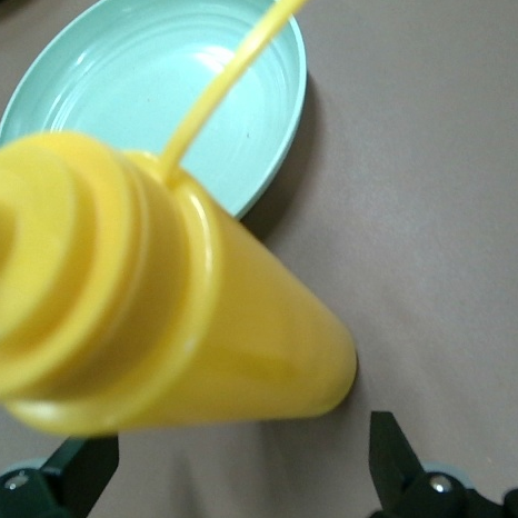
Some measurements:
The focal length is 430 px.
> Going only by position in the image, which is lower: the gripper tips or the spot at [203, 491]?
the spot at [203, 491]
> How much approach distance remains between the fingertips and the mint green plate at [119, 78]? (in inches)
~5.3 in
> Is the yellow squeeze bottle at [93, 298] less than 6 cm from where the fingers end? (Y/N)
N
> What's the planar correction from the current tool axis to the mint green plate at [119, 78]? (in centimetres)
left 9.0 cm and up 16.6 cm
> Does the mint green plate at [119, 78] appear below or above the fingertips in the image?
above
